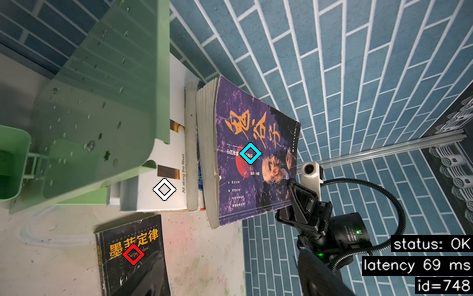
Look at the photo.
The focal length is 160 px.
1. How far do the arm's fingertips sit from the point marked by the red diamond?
41.6 centimetres
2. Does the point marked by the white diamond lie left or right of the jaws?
left
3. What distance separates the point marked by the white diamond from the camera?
15.9 centimetres
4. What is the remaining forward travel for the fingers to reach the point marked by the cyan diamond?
15.1 centimetres
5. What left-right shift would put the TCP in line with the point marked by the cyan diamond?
3.2 centimetres to the right
